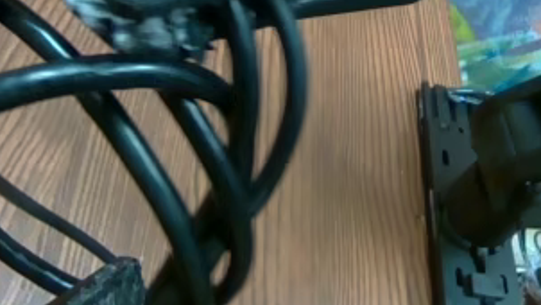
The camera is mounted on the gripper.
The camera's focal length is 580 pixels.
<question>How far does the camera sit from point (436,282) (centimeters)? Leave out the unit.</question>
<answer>47</answer>
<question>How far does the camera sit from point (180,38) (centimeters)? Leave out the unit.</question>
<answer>8</answer>
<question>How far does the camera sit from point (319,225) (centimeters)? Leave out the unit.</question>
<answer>48</answer>
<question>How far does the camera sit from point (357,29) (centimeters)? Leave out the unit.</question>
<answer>61</answer>
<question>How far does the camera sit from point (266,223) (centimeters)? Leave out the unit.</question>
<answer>47</answer>
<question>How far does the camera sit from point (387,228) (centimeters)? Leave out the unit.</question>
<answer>49</answer>
